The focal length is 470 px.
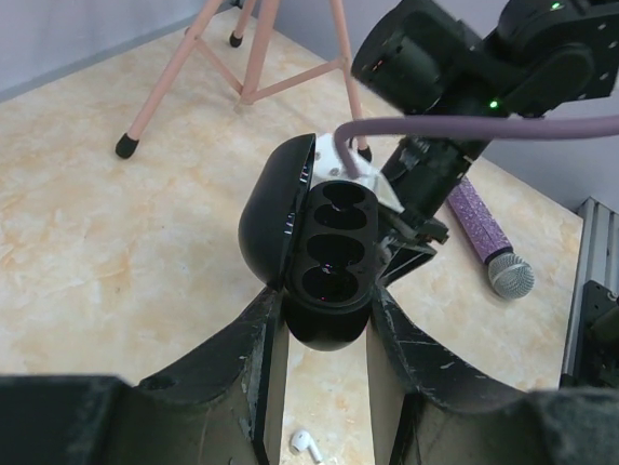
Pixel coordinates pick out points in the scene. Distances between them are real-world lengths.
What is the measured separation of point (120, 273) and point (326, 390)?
0.738 feet

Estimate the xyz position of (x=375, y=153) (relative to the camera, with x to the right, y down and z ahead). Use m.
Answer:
(0.098, -0.117, 0.687)

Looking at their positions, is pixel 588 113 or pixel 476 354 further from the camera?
pixel 588 113

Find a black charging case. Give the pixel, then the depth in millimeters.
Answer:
(323, 247), 128 millimeters

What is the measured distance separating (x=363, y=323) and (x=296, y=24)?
849mm

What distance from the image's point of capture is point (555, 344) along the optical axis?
1.824 feet

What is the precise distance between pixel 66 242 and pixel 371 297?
1.355 ft

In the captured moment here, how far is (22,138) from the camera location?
515mm

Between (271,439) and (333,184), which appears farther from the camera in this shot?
(333,184)

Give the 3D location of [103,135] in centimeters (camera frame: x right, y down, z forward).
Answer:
(-24.1, -11.3, 55.4)

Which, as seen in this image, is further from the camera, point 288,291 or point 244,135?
point 244,135

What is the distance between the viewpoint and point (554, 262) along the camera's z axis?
0.655 metres

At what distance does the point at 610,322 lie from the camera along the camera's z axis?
0.542 meters

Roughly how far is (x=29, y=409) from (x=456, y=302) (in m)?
0.559

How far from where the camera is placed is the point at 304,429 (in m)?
0.397

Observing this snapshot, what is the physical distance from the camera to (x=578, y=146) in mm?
752

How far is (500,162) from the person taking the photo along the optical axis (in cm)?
83.2

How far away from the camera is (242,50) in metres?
0.761
